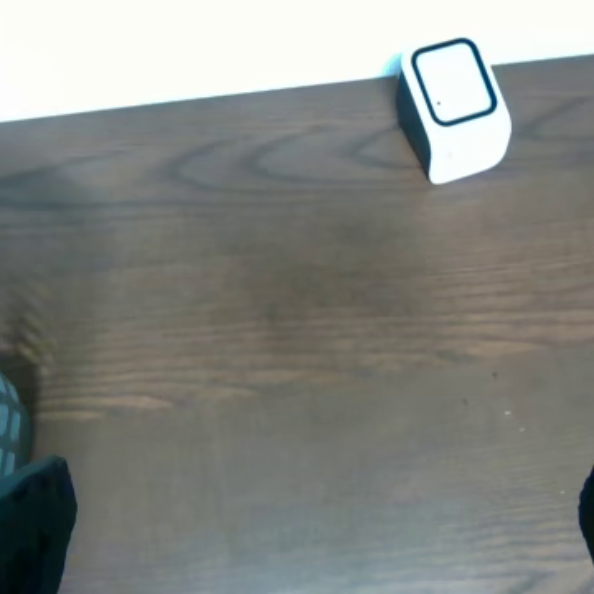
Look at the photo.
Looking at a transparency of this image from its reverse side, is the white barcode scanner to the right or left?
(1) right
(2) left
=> (2) left
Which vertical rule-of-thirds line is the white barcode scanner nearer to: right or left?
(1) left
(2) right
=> (2) right
